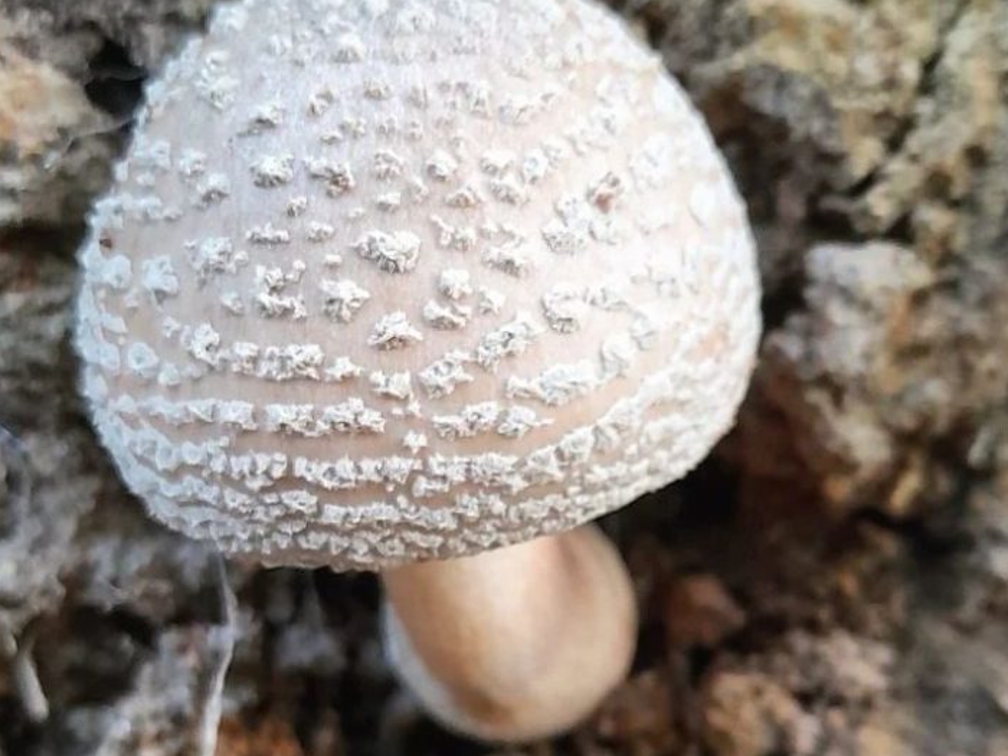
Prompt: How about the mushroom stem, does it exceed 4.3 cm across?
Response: no

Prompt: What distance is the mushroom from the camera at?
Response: ~14.3 cm

